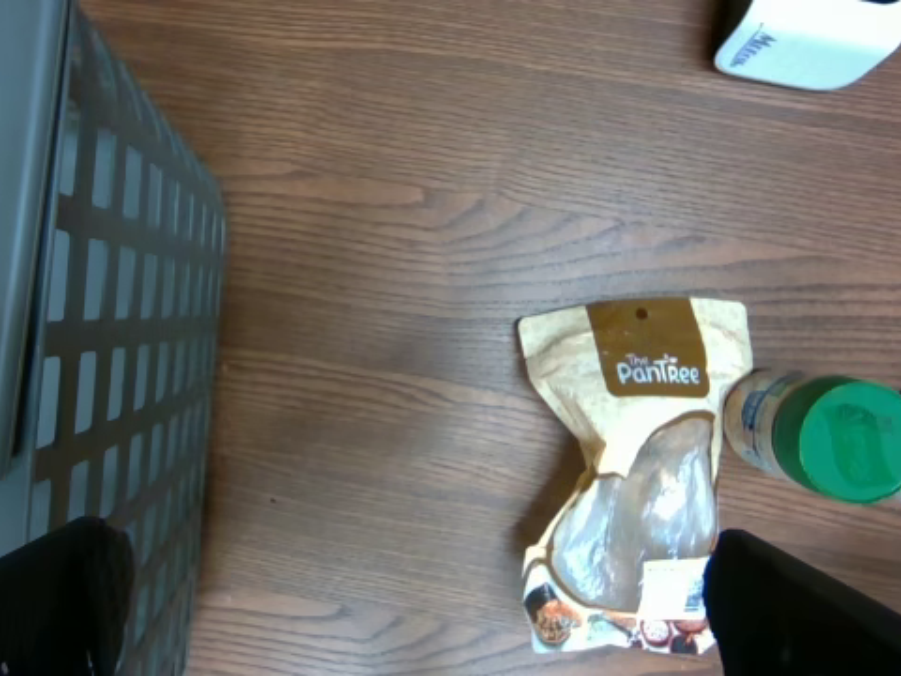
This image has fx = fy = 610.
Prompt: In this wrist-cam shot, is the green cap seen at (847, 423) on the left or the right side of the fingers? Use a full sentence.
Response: Relative to the gripper, the green cap seen at (847, 423) is on the right.

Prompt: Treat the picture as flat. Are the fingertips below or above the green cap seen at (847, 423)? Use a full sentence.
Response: In the picture, the fingertips are below the green cap seen at (847, 423).

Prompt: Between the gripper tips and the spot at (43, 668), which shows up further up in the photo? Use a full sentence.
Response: In the photo, the gripper tips appear further up.

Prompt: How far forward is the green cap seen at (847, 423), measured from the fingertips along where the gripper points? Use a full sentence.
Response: Looking down the gripper's axis, the fingertips are behind the green cap seen at (847, 423) by 19.9 centimetres.

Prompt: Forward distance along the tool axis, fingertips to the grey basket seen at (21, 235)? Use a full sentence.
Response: The grey basket seen at (21, 235) lies ahead of the gripper tips, along the gripper axis, by 5.8 centimetres.

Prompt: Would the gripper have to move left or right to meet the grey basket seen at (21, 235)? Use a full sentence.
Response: Horizontally, the grey basket seen at (21, 235) is offset from the gripper to the left.

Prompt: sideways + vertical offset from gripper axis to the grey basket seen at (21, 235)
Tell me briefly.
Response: Shift 8.5 centimetres left and 3.4 centimetres up.

